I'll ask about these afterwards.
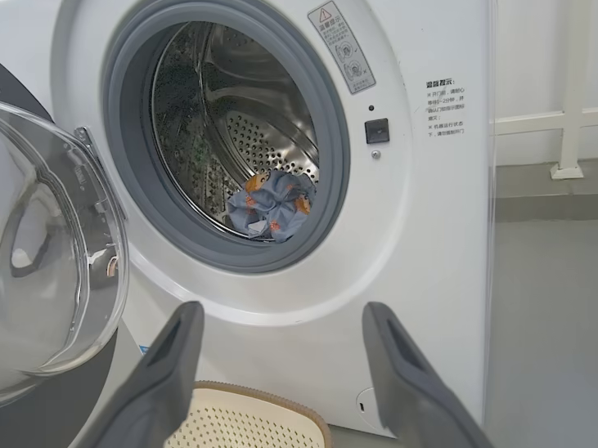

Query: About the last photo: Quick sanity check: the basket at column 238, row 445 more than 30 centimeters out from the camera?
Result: Yep
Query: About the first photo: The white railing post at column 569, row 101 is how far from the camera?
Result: 92.2 centimeters
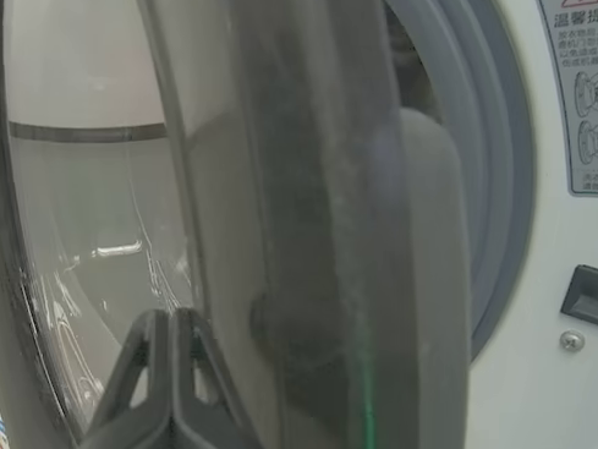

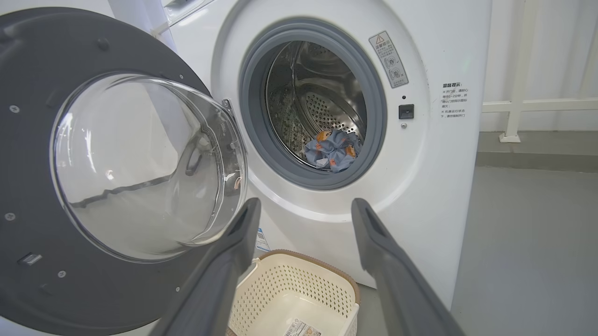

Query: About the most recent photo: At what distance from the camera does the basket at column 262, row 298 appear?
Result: 54.5 centimeters
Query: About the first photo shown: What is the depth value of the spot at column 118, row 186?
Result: 52.4 centimeters
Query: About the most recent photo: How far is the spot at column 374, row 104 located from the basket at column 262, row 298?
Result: 50.6 centimeters
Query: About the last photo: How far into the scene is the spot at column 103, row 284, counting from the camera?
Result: 24.3 centimeters
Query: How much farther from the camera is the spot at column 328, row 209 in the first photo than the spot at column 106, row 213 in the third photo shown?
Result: 17.6 centimeters
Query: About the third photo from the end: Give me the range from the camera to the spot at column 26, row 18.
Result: 43.4 centimeters
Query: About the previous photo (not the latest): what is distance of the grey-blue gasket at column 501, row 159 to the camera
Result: 24.7 centimeters
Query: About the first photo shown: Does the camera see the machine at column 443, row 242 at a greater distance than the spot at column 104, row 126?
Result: Nope
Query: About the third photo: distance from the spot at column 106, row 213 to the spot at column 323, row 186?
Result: 36.5 centimeters
